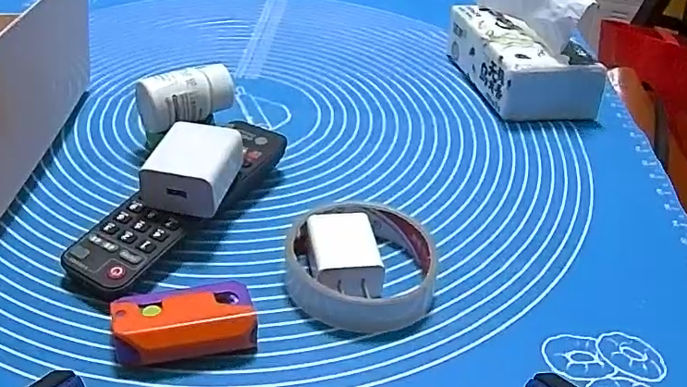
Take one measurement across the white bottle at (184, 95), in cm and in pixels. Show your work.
Physical size ~ 6.7 cm
Edge pixels: (139, 111), (232, 80)
Size in pixels = sqrt((232 - 139)**2 + (111 - 80)**2) = 98 px
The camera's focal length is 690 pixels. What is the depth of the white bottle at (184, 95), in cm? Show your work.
Distance from the camera = focal length * physical size / size in pixels = 690 * 6.7 / 98 = 47.2 cm
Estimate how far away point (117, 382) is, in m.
0.315
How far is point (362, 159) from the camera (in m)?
0.480
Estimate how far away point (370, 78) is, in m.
0.587
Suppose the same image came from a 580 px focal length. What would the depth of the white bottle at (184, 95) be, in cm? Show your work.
Distance from the camera = focal length * physical size / size in pixels = 580 * 6.7 / 98 = 39.7 cm
